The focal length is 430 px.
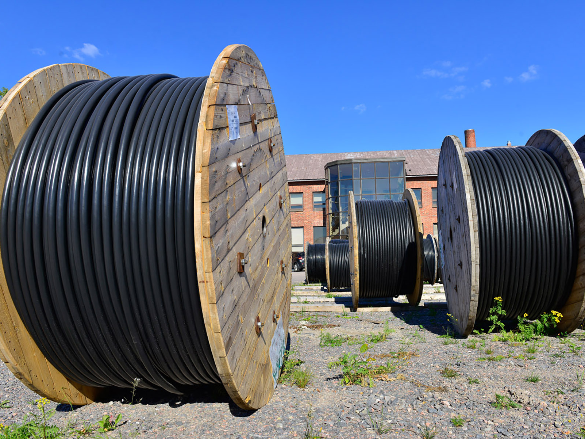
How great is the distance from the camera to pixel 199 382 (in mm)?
3461

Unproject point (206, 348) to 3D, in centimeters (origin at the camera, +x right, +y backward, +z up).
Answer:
(-62, -310, -93)

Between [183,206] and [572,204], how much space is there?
4.79 metres

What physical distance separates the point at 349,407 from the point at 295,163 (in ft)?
97.9

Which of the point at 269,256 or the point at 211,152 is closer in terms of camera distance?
the point at 211,152

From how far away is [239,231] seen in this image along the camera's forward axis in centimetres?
308

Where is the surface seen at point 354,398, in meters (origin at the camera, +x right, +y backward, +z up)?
(0.54, -3.72, -1.57)

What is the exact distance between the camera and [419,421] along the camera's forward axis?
10.6 feet

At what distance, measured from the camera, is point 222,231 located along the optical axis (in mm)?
2715

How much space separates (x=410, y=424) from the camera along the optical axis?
3.19m

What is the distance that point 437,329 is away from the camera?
20.6 ft

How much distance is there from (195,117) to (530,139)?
5665 millimetres

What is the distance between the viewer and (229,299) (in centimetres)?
277

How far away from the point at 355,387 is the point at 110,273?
2.42 metres

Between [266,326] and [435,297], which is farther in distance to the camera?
[435,297]

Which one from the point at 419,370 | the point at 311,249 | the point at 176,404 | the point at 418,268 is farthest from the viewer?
the point at 311,249

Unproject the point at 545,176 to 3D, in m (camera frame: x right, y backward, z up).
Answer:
(3.26, -5.38, 0.55)

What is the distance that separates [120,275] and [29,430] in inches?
55.6

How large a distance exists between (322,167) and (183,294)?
2916 cm

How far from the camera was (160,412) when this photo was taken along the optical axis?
354 cm

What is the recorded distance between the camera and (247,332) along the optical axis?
3147 millimetres

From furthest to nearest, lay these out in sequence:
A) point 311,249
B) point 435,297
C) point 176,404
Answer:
point 311,249, point 435,297, point 176,404

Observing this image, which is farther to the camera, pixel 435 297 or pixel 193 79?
pixel 435 297
